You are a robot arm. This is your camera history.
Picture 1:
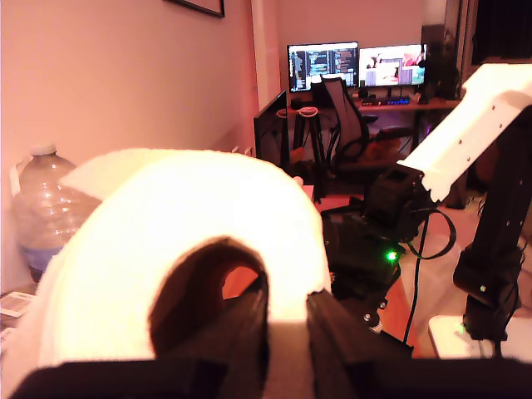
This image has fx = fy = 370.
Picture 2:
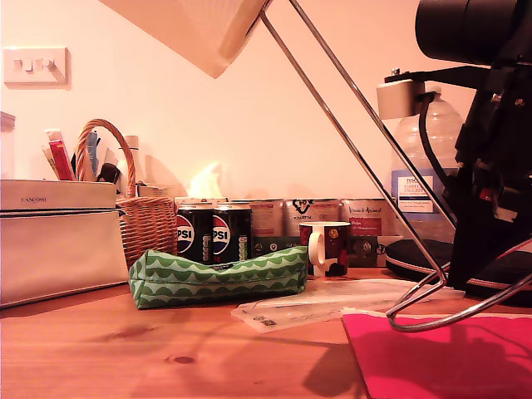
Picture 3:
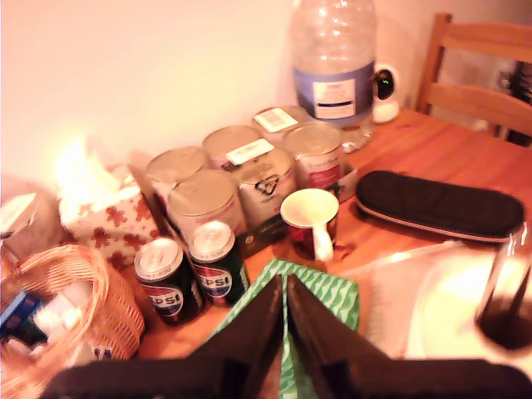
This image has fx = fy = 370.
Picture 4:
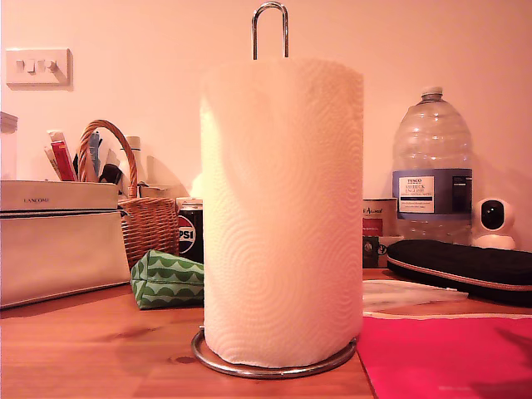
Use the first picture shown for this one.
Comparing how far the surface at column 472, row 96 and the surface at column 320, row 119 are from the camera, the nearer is the surface at column 472, row 96.
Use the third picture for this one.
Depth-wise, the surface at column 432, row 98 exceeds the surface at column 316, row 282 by 0.4 m.
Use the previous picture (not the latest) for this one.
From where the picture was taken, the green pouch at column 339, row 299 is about 0.4 m away.
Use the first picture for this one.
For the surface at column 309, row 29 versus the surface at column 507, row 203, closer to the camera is the surface at column 507, row 203.
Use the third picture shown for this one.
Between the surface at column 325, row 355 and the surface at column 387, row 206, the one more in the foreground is the surface at column 325, row 355.
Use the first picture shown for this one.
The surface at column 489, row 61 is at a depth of 0.5 m.
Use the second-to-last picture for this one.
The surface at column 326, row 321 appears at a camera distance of 0.1 m.
